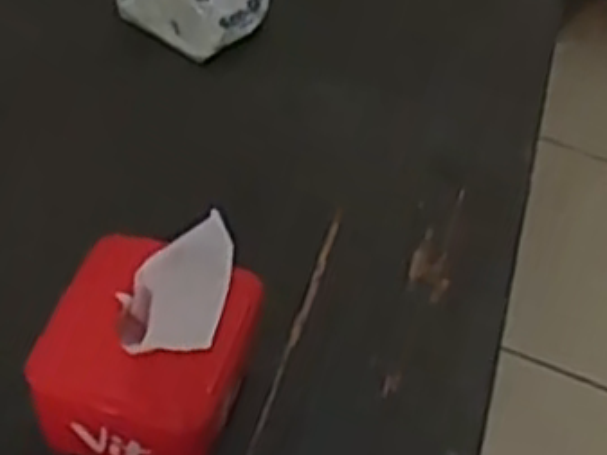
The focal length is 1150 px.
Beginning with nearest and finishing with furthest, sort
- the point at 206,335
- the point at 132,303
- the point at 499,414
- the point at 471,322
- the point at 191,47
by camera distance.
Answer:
the point at 206,335
the point at 132,303
the point at 471,322
the point at 191,47
the point at 499,414

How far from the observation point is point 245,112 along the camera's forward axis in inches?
41.47

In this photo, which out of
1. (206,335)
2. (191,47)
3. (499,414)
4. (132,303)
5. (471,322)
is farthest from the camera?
(499,414)

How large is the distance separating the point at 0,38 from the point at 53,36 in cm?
5.5

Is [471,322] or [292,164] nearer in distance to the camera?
[471,322]

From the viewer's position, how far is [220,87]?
3.422ft

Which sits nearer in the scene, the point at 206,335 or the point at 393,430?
the point at 206,335

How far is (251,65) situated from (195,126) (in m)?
0.085

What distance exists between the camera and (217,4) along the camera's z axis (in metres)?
0.998

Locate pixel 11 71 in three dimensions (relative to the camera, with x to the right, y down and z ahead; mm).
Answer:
(-273, -147, 1063)

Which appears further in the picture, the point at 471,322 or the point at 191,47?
the point at 191,47

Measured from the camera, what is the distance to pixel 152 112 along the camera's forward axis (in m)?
1.062

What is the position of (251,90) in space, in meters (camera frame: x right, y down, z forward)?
(-0.048, -0.125, 1.043)

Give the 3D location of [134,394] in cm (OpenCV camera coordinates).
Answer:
(-9.8, 9.7, 66.5)

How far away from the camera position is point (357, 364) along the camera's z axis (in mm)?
808

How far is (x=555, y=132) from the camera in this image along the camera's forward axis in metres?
2.035

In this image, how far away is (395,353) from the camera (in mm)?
824

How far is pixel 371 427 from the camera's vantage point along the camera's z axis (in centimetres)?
77.6

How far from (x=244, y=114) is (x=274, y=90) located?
1.49 inches

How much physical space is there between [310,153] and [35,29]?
0.282m

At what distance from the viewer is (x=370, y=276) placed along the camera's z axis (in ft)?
2.858

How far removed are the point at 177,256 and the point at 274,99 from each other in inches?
15.18

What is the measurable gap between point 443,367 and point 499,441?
874 millimetres
